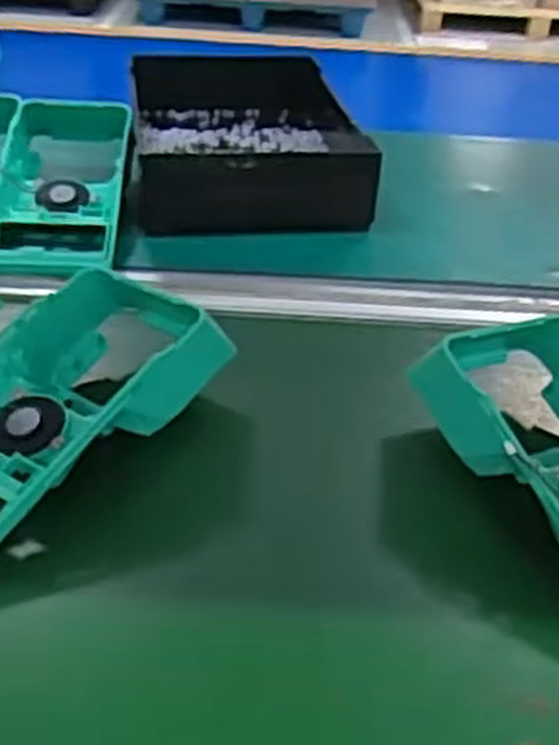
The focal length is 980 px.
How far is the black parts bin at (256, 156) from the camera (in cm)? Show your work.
Edges: (135, 151), (381, 151)
True size ≈ 18.7 cm
Size in pixels = 381 - 135 = 246 px
Distance from the camera = focal length · true size / size in pixels = 980 · 18.7 / 246 = 74.5 cm
